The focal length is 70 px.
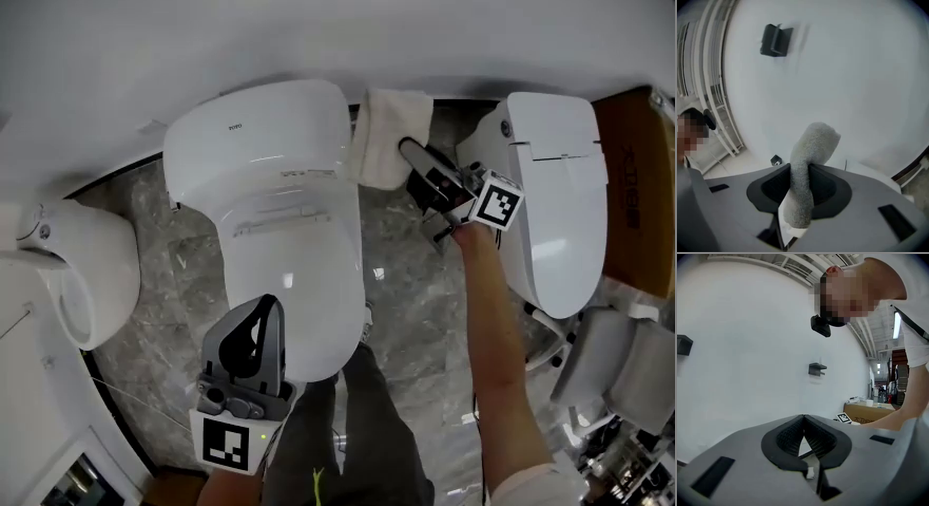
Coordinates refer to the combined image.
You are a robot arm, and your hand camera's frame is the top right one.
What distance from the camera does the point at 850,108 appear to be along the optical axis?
29.2 centimetres

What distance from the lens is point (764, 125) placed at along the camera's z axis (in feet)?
2.35

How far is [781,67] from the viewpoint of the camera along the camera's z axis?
351 millimetres

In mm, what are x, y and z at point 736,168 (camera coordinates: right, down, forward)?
(-1950, 1294, 1526)

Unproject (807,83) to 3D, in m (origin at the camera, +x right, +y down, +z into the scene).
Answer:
(0.025, -0.206, 0.333)

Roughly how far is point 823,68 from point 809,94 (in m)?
0.14

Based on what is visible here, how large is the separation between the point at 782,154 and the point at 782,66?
847 mm

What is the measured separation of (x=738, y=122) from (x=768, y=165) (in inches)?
48.85

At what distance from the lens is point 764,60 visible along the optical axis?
0.37 meters

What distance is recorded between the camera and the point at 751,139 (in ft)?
4.24

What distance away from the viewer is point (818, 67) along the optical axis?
0.28 metres

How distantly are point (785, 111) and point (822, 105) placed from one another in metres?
0.25

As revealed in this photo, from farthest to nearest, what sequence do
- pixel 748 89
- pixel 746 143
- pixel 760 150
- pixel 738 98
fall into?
pixel 746 143
pixel 760 150
pixel 738 98
pixel 748 89

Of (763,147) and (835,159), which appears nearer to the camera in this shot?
(835,159)

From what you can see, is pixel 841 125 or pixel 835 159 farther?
pixel 835 159

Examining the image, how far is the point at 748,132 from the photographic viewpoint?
3.896 feet

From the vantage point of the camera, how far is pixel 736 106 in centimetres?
98.9
